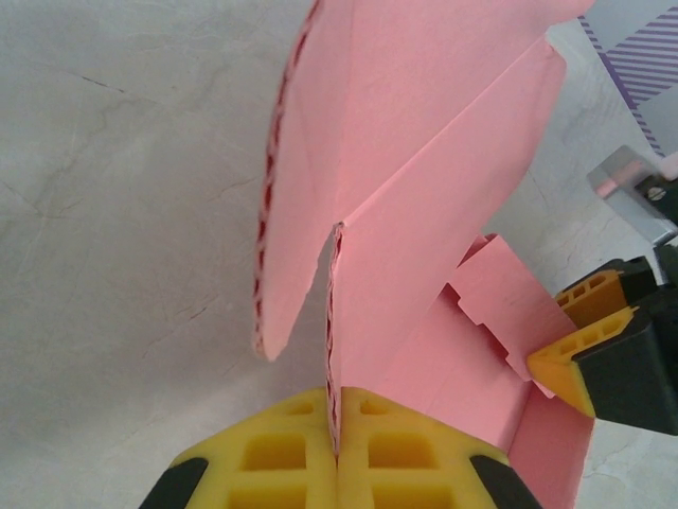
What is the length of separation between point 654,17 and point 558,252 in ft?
1.416

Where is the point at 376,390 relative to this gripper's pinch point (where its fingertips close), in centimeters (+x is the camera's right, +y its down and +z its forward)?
(2.1, 3.1, 11.2)

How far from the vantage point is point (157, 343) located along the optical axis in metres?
0.166

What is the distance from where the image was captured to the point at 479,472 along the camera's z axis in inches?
2.32

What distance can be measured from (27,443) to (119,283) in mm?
61

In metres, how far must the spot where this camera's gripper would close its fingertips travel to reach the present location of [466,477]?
0.040

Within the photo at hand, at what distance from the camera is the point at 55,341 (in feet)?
0.490

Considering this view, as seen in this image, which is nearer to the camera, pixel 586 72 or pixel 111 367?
pixel 111 367

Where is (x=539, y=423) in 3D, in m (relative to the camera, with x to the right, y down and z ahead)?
(0.119, 0.097, 0.237)

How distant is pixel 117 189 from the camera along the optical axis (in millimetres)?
177

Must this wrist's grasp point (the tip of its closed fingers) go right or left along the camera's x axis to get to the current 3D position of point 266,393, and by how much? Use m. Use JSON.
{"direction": "left", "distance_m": 0.030}

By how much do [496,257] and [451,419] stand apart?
92 mm

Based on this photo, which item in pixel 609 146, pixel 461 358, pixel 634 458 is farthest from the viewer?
pixel 609 146

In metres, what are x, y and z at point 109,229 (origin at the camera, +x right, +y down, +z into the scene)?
(-0.092, -0.011, 0.170)

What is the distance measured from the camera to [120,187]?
0.583 feet

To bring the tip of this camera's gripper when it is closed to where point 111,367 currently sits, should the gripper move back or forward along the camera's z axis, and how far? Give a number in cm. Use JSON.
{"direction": "forward", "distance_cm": 6.3}

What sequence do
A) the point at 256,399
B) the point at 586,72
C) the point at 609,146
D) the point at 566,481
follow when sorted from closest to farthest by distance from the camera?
1. the point at 256,399
2. the point at 566,481
3. the point at 609,146
4. the point at 586,72

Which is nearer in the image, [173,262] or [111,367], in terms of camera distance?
[111,367]

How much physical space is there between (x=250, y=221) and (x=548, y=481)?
0.199 meters

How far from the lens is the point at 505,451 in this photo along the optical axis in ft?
0.778

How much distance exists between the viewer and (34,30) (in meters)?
0.180

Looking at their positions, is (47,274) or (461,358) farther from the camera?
(461,358)

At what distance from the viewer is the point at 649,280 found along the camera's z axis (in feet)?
0.739

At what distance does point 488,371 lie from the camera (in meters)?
0.249

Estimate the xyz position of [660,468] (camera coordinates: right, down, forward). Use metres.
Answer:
(0.249, 0.161, 0.313)

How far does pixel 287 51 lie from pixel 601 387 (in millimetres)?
253

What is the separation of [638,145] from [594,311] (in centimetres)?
37.8
